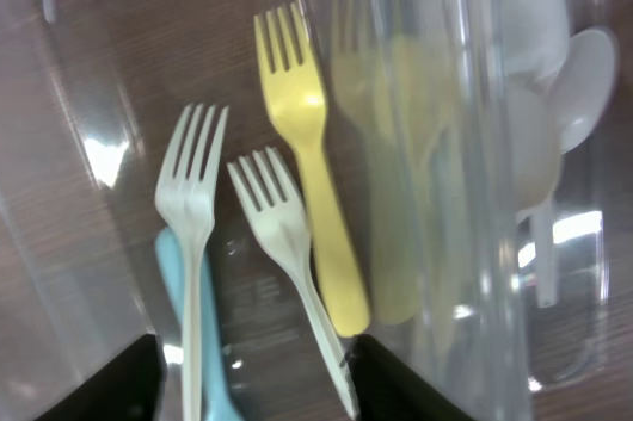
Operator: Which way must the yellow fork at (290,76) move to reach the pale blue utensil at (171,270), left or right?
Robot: left
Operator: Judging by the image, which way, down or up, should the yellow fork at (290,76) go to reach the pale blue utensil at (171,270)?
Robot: down
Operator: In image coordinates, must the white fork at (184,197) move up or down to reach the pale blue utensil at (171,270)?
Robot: down
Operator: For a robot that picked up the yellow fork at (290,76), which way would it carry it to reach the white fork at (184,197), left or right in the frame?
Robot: left
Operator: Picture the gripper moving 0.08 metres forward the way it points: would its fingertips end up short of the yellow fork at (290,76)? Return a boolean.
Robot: true
